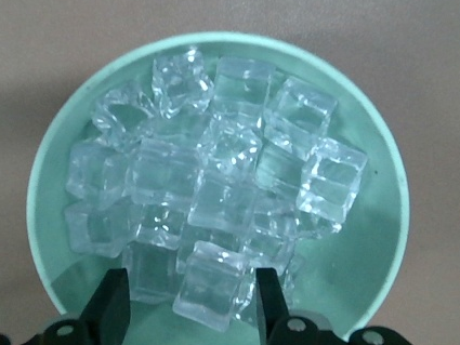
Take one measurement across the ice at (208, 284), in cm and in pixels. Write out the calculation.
Physical size: about 2.2 cm
Edges: (184, 277), (237, 294)
Size in the image = sqrt((237 - 184)^2 + (294 - 277)^2) = 56 px
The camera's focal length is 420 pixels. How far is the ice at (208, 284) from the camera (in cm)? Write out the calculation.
Depth = focal length * physical size / size in the image = 420 * 2.2 / 56 = 16.5 cm
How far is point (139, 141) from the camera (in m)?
0.16
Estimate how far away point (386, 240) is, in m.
0.15
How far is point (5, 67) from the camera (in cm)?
18.9
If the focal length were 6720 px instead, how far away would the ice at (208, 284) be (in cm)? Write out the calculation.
Depth = focal length * physical size / size in the image = 6720 * 2.2 / 56 = 264.0 cm
